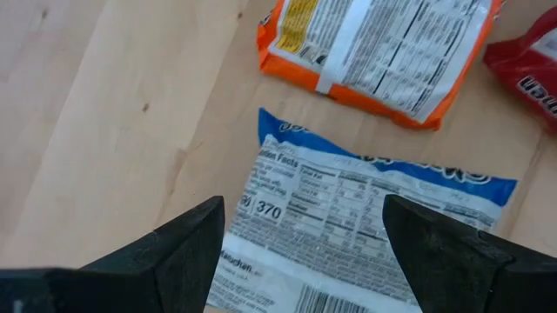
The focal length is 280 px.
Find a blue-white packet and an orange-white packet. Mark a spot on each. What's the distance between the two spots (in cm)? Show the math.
Blue-white packet: pixel (374, 230), depth ≈ 12.3 cm
Orange-white packet: pixel (382, 52), depth ≈ 14.0 cm
Offset in the image plane ≈ 8.5 cm
Depth offset = 14.0 - 12.3 = 1.7 cm
Total distance = sqrt(offset in the image plane^2 + depth offset^2) = sqrt(8.5^2 + 1.7^2) = 8.7 cm
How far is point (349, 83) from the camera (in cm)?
15.0
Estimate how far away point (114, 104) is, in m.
0.180
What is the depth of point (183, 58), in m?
0.177
